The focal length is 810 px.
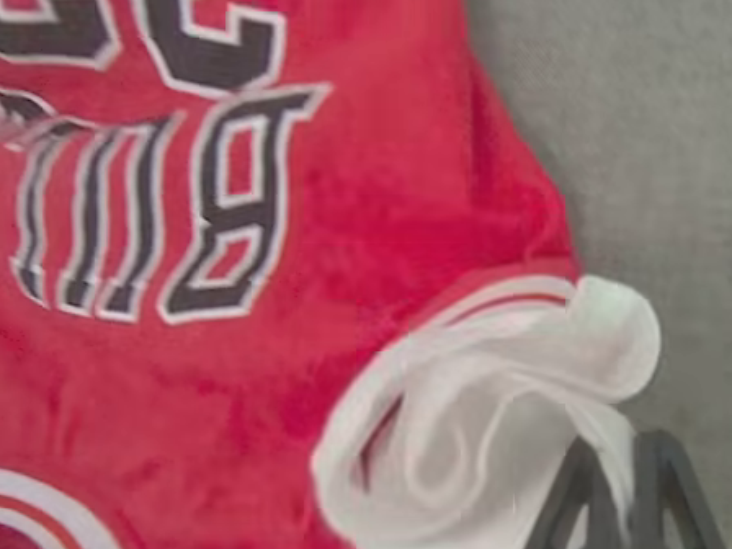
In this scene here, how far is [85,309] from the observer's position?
0.24 meters

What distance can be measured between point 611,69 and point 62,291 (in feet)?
0.51

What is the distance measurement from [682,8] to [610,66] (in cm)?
2.2

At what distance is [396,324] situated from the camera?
7.61 inches

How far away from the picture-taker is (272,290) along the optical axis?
0.21 m

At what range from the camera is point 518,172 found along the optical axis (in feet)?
0.63

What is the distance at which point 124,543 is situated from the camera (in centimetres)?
22.7

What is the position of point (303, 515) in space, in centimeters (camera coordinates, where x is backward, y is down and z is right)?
(-19.7, 5.7, -1.5)

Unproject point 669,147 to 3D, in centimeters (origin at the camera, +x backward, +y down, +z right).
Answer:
(-18.6, -3.2, 7.1)

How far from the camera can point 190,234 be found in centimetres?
22.3

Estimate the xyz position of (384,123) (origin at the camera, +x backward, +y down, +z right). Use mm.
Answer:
(-200, -35, 5)

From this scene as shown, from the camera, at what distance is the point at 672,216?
0.18 m

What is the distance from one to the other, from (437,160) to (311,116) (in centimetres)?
3.3

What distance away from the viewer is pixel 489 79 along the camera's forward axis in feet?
0.68

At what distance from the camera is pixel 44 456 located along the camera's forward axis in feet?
0.82
